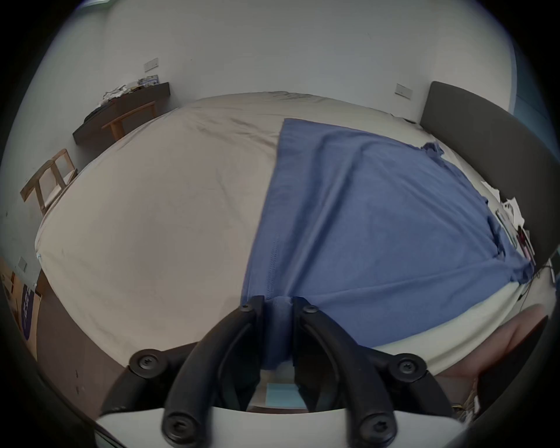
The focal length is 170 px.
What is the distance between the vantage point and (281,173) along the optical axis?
0.240m

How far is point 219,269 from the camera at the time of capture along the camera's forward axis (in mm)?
141

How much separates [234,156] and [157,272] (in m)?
0.219

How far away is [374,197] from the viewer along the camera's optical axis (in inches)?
8.63

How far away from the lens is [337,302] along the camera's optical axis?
13.3 centimetres

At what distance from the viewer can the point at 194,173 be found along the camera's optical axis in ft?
0.771

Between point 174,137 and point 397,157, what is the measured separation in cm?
59.2

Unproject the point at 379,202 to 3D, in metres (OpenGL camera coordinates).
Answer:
(0.145, 0.033, -0.215)

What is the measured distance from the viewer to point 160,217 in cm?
17.6

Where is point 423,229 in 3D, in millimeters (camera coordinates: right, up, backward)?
(213, -7, -187)

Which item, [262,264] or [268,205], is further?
[268,205]

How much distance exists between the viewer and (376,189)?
0.231m

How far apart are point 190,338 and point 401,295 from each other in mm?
200

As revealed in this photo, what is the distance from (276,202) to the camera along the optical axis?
0.201m

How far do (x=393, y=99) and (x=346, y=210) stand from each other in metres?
1.535

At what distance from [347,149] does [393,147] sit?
0.544ft

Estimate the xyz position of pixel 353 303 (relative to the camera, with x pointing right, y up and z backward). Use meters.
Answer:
(0.067, -0.072, -0.132)

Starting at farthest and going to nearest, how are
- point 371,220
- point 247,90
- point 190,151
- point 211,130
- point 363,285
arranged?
1. point 247,90
2. point 211,130
3. point 190,151
4. point 371,220
5. point 363,285

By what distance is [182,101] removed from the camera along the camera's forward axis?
1004mm

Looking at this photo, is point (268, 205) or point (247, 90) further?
point (247, 90)

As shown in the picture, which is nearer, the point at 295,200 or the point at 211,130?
the point at 295,200

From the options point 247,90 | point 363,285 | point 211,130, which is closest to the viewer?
point 363,285
